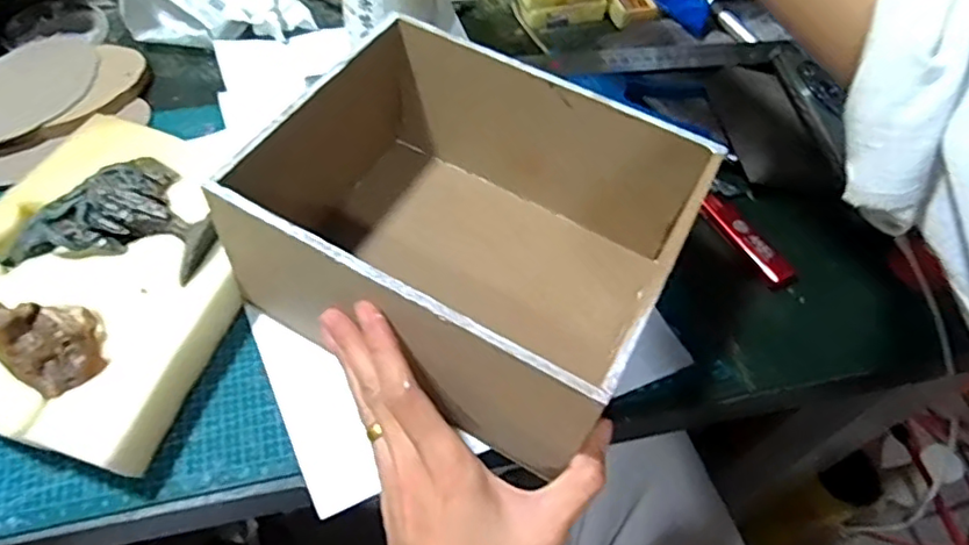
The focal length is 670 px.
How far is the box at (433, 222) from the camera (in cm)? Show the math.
Edge pixels: (218, 176), (608, 407)
Actual size ≈ 26.5 cm
Size in the image = √((608 - 218)² + (407 - 176)²) = 453 px
Depth = focal length · actual size / size in the image = 670 · 26.5 / 453 = 39.2 cm
